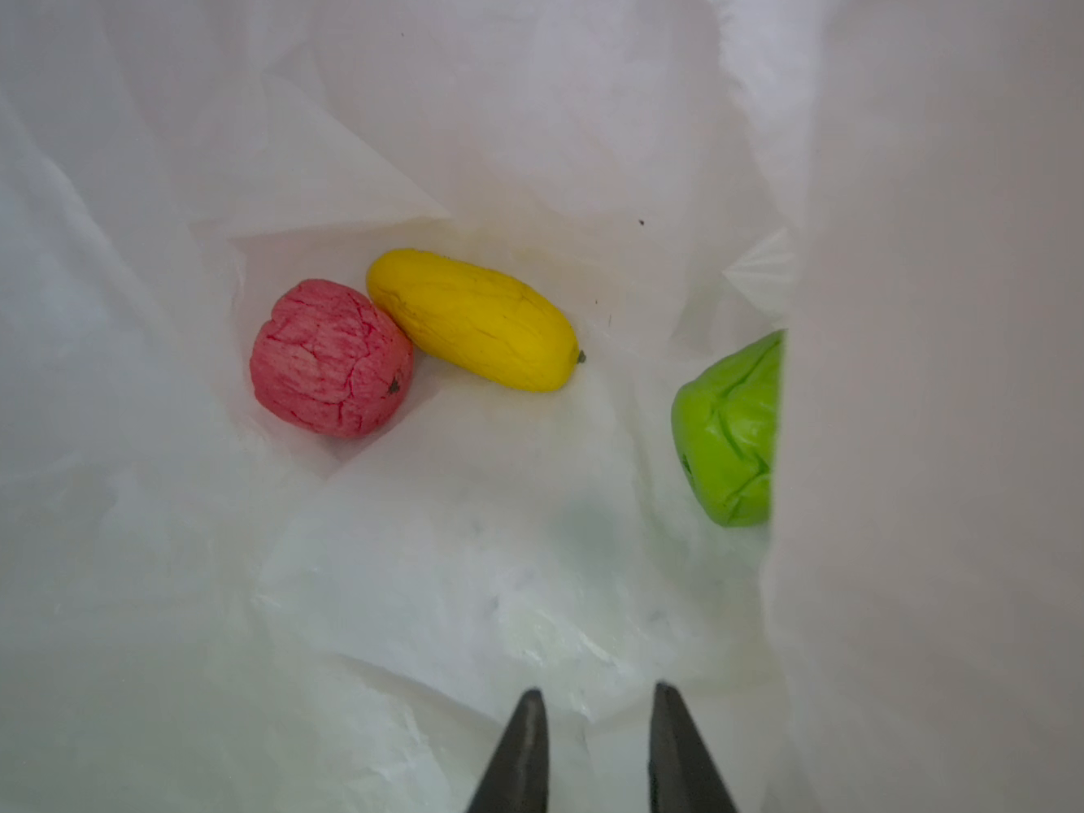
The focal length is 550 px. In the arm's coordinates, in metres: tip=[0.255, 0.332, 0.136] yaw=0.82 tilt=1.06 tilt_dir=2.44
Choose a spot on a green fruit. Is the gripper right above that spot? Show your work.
Green fruit: pixel (732, 430)
Spot straight below the gripper: (620, 760)
Offset right in the picture ~ 0.052 m
Offset up in the picture ~ 0.110 m
Picture right, in the arm's axes = (cos(yaw), sin(yaw)) = (cos(0.82), sin(0.82)) = (0.682, 0.731)
Picture up, in the arm's axes = (-sin(yaw), cos(yaw)) = (-0.731, 0.682)
Move = offset right * picture right + offset up * picture up = 0.052 * (0.682, 0.731) + 0.110 * (-0.731, 0.682) = (-0.045, 0.113) m
New position = tip + move = (0.255, 0.332) + (-0.045, 0.113) = (0.210, 0.445) m
Distance to move = sqrt((-0.045)**2 + 0.113**2) = 0.122 m
Lined up (within 0.02 m)? 0.122 >= 0.02, so no
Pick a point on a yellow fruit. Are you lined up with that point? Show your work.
Yellow fruit: pixel (476, 320)
Spot straight below the gripper: (620, 760)
Offset right in the picture ~ -0.065 m
Offset up in the picture ~ 0.173 m
Picture right, in the arm's axes = (cos(yaw), sin(yaw)) = (cos(0.82), sin(0.82)) = (0.682, 0.731)
Picture up, in the arm's axes = (-sin(yaw), cos(yaw)) = (-0.731, 0.682)
Move = offset right * picture right + offset up * picture up = -0.065 * (0.682, 0.731) + 0.173 * (-0.731, 0.682) = (-0.171, 0.070) m
New position = tip + move = (0.255, 0.332) + (-0.171, 0.070) = (0.084, 0.402) m
Distance to move = sqrt((-0.171)**2 + 0.070**2) = 0.185 m
Lined up (within 0.02 m)? 0.185 >= 0.02, so no
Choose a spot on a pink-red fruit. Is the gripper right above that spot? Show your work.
Pink-red fruit: pixel (331, 357)
Spot straight below the gripper: (620, 760)
Offset right in the picture ~ -0.122 m
Offset up in the picture ~ 0.141 m
Picture right, in the arm's axes = (cos(yaw), sin(yaw)) = (cos(0.82), sin(0.82)) = (0.682, 0.731)
Picture up, in the arm's axes = (-sin(yaw), cos(yaw)) = (-0.731, 0.682)
Move = offset right * picture right + offset up * picture up = -0.122 * (0.682, 0.731) + 0.141 * (-0.731, 0.682) = (-0.186, 0.007) m
New position = tip + move = (0.255, 0.332) + (-0.186, 0.007) = (0.069, 0.339) m
Distance to move = sqrt((-0.186)**2 + 0.007**2) = 0.186 m
Lined up (within 0.02 m)? 0.186 >= 0.02, so no
